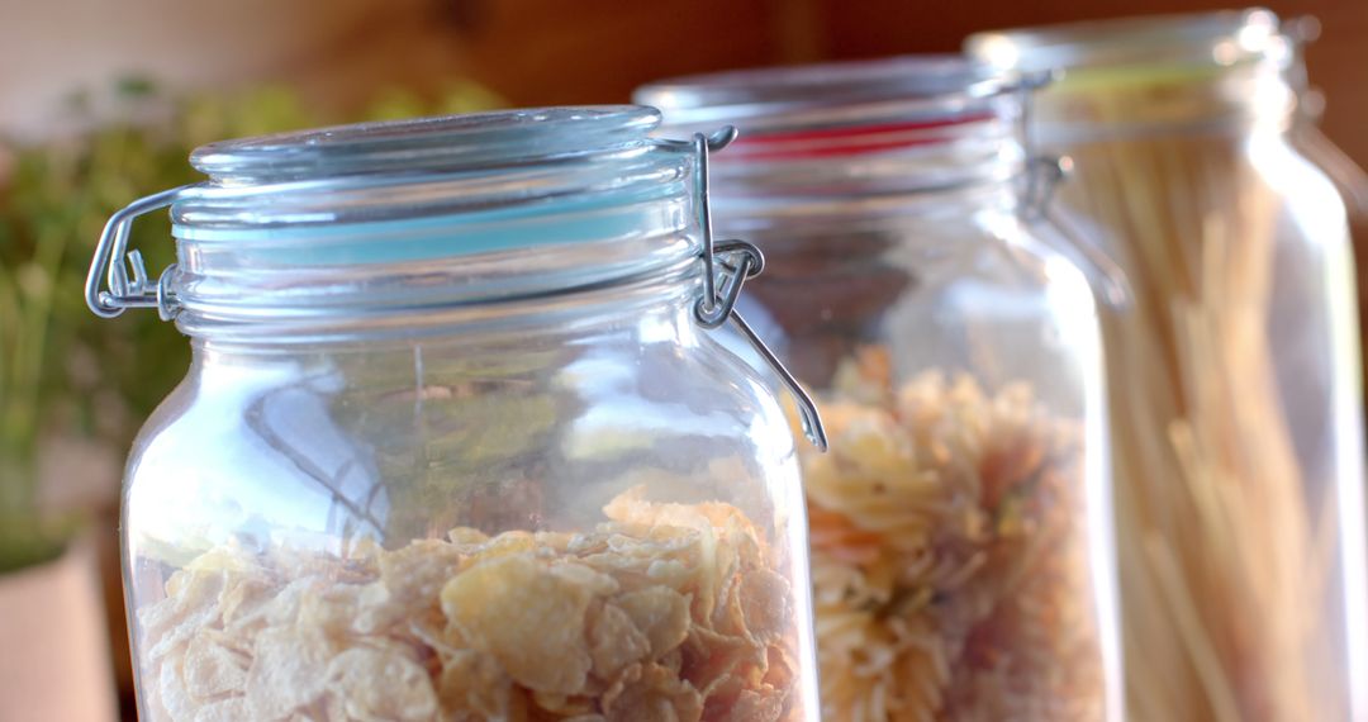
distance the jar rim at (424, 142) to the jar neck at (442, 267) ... 2.6 centimeters
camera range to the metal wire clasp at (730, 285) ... 54.5 centimeters
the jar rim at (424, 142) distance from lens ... 49.3 centimeters
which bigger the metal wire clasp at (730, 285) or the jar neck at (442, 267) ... the jar neck
